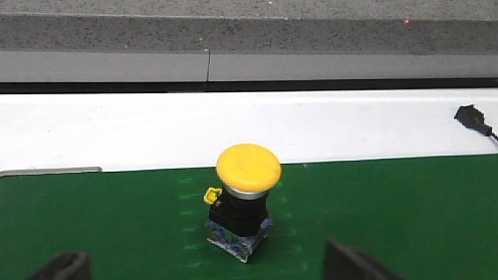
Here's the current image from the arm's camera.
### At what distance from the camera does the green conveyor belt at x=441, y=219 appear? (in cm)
Close to 36.1 cm.

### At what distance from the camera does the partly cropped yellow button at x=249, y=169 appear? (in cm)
Close to 28.6 cm.

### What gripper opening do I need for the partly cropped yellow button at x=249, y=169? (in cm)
Somewhere near 3.7 cm.

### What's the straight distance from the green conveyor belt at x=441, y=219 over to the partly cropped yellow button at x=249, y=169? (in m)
I get 0.168 m.

